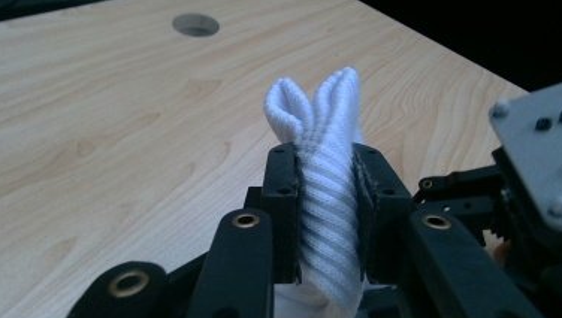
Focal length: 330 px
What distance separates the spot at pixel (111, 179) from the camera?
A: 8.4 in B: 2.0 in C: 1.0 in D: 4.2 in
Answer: A: 8.4 in
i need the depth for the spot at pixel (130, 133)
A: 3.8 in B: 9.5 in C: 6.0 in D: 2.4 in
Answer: B: 9.5 in
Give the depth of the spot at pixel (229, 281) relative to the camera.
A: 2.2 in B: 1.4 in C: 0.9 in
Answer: A: 2.2 in
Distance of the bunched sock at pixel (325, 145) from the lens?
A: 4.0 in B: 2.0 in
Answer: A: 4.0 in
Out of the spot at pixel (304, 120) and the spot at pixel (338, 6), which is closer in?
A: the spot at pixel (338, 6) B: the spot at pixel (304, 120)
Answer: B: the spot at pixel (304, 120)
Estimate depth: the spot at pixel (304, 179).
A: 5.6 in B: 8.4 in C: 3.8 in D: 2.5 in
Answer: C: 3.8 in
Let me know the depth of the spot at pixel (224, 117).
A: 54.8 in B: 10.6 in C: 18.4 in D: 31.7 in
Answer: B: 10.6 in
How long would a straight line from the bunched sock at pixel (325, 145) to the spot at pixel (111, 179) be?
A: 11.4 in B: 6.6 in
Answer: B: 6.6 in
